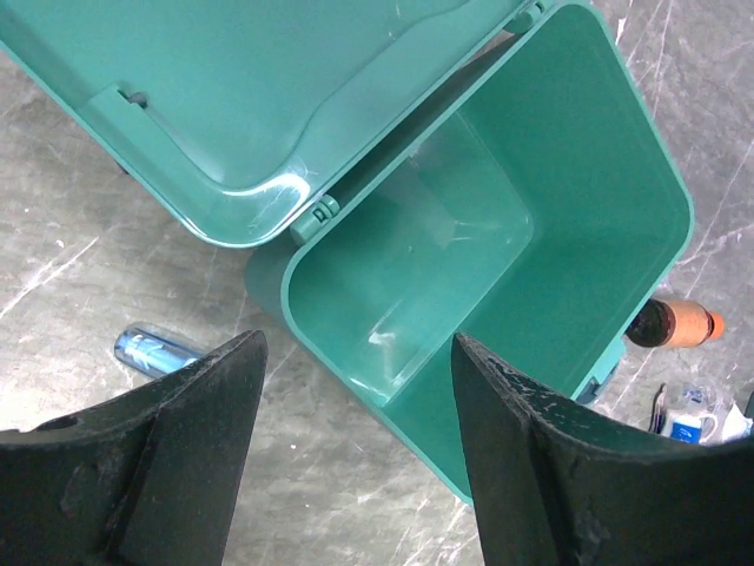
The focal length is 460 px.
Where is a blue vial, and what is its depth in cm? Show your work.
Position in the image: (147, 348)
Edge pixels: (145, 374), (167, 331)
Size in pixels = √((167 − 145)² + (374 − 331)²) = 48 px
Real size ≈ 2.7 cm
Depth = focal length × real size ÷ size in pixels = 460 × 2.7 ÷ 48 = 25.9 cm
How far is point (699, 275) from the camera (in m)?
0.479
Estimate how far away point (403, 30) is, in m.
0.225
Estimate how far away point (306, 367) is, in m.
0.306
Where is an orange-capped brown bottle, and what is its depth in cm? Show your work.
Position in the image: (663, 323)
Edge pixels: (675, 301), (675, 346)
Size in pixels = 346 − 301 = 45 px
Real size ≈ 4.0 cm
Depth = focal length × real size ÷ size in pixels = 460 × 4.0 ÷ 45 = 40.9 cm
